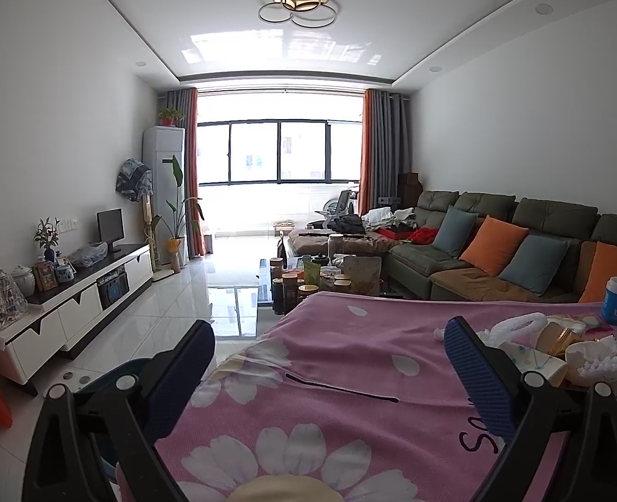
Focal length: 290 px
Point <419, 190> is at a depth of 336.3 cm.
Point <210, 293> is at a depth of 247.9 cm.
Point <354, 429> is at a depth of 20.7 cm.
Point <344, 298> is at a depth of 49.5 cm.
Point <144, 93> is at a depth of 269.1 cm.
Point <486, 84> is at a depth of 191.1 cm.
